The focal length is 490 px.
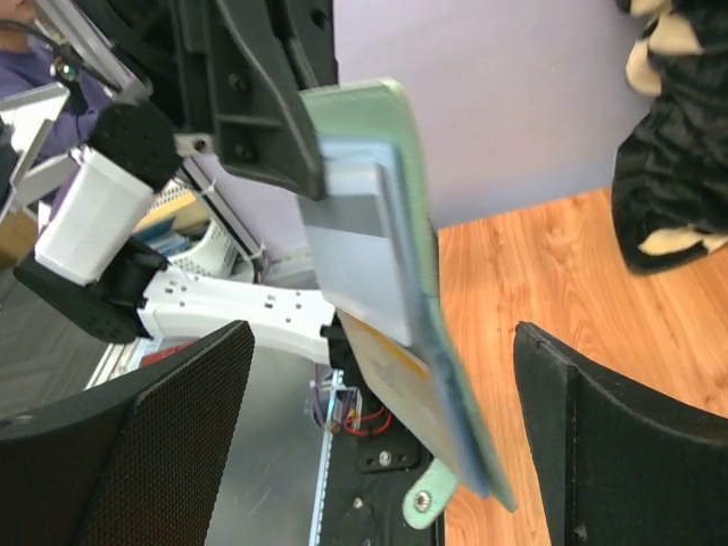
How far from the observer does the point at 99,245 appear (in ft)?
1.409

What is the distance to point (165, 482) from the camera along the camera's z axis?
3.90 inches

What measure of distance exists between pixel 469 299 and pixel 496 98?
267 mm

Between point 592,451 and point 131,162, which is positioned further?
point 131,162

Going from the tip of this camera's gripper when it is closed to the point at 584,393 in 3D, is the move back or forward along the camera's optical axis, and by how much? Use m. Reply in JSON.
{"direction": "back", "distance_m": 0.059}

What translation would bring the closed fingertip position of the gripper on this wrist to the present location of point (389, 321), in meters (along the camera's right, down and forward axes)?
(0.003, -0.003, 0.005)

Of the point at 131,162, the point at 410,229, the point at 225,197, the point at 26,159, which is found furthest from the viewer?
the point at 225,197

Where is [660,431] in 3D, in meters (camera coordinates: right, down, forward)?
(0.042, 0.022, 0.066)

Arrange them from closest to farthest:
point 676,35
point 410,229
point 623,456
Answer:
1. point 623,456
2. point 410,229
3. point 676,35

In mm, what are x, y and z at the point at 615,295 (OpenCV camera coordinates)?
(289, 26, 538)

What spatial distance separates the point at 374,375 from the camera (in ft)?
0.709

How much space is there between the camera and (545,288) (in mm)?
586

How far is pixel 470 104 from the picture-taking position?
2.100ft

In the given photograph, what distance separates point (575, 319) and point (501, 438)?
164 mm

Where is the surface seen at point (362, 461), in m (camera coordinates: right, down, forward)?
(-0.001, 0.200, 0.523)

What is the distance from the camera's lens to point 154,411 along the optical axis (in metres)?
0.094

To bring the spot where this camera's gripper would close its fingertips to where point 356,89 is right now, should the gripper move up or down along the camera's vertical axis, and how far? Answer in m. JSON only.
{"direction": "up", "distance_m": 0.070}

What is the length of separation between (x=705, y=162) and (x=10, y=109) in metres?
0.762

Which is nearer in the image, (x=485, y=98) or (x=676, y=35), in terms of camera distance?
(x=676, y=35)

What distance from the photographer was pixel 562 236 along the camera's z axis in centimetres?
63.3

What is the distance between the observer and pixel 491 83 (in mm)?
617

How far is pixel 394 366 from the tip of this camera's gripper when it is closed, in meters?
0.036

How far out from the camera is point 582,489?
0.298 ft

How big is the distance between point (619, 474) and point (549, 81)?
62.8 centimetres

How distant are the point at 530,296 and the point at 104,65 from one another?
587 millimetres

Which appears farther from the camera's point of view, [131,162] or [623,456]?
[131,162]

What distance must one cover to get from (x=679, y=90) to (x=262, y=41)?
0.470 metres
